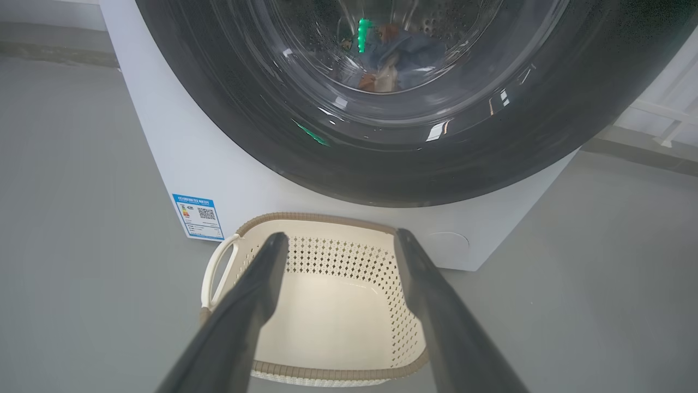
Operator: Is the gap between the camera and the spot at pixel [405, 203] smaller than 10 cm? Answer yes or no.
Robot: No
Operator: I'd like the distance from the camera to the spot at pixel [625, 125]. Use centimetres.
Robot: Depth: 126.5 cm.
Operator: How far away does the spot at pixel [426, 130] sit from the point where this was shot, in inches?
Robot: Estimated at 12.3 in.
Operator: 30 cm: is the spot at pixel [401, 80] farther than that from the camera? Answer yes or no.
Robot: Yes
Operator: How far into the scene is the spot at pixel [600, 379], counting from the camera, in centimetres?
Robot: I'd estimate 42.1 cm.
